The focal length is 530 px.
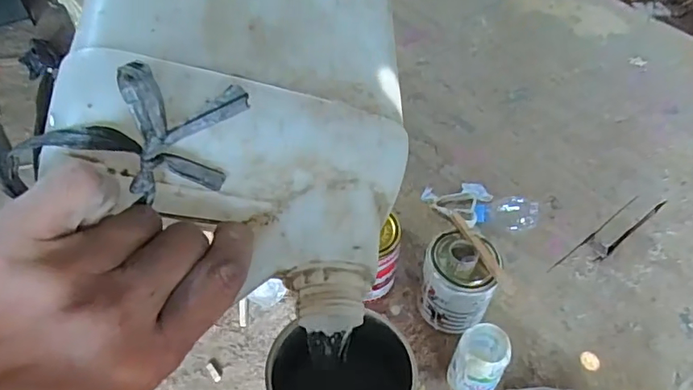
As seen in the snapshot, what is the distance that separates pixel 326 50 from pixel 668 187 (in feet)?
3.213

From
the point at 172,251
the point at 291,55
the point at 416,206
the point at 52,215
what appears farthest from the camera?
the point at 416,206

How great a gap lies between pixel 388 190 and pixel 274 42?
0.098 meters

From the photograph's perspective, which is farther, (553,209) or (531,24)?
(531,24)

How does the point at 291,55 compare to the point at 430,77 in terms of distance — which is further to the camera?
the point at 430,77

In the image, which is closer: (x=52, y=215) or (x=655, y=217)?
(x=52, y=215)

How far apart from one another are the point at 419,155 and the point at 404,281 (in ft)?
0.966

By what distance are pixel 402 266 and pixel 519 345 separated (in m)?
0.222

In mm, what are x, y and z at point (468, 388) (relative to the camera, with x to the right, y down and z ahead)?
(162, 257, 700)

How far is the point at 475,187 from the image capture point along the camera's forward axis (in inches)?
39.66

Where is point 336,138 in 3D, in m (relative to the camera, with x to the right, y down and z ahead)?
(-0.005, -0.028, 0.259)

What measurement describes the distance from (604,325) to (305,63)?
2.453 feet

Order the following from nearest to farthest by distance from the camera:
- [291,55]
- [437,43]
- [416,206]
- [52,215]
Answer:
[52,215]
[291,55]
[416,206]
[437,43]

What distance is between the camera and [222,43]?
0.258 meters

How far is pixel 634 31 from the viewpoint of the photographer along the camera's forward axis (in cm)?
134.8

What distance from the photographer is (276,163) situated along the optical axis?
0.829 feet

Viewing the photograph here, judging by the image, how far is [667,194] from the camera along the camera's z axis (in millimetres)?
1018

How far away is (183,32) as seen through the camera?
0.252 meters

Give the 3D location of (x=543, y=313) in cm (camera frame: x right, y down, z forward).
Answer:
(31.5, 19.0, 84.2)

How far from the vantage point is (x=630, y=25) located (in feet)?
4.523

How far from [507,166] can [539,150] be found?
0.272ft

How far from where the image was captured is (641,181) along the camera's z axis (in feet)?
3.378

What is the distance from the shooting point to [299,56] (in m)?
0.277
